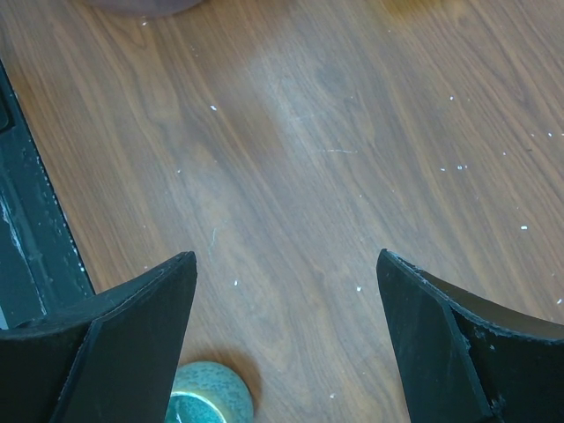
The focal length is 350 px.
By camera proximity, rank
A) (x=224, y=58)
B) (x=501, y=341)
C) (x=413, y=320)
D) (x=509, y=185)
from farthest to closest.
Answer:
(x=224, y=58)
(x=509, y=185)
(x=413, y=320)
(x=501, y=341)

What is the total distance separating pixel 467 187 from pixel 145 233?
0.379 metres

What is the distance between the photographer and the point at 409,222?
1.282 feet

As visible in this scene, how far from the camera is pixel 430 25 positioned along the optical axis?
0.411 metres

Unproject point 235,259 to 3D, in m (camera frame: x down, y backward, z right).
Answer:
(0.049, -0.404, -0.062)

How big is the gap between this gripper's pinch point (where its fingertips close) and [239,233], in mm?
263

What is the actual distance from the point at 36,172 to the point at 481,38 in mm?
569

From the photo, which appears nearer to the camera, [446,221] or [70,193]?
[446,221]

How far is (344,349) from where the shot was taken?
384mm

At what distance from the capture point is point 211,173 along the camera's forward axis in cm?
41.7

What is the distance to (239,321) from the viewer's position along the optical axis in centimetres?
39.7

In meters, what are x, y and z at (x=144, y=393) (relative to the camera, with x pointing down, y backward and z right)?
(0.049, -0.096, -0.040)

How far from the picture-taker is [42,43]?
454 mm

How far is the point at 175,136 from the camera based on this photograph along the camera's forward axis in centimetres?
42.5

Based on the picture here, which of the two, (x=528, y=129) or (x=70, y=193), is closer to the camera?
(x=528, y=129)

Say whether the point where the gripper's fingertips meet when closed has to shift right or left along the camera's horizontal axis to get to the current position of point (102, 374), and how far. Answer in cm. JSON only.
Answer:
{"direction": "left", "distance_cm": 3.9}

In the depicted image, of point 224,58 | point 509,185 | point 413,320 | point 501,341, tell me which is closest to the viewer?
point 501,341

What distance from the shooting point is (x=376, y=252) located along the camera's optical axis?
1.283ft

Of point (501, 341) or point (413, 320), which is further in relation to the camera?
point (413, 320)

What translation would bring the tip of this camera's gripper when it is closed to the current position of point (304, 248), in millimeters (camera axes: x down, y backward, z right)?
(19, -249, 19)

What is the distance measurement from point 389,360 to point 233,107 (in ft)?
1.130

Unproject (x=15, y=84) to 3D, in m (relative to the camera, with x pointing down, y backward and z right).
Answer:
(-0.175, -0.452, -0.361)

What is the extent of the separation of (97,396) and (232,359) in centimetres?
34.4

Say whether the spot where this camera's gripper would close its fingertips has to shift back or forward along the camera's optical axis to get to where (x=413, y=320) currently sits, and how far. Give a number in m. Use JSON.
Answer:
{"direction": "back", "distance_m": 0.044}

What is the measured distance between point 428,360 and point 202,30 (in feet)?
1.521

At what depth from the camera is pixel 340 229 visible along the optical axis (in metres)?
0.397

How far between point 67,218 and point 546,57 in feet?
1.979
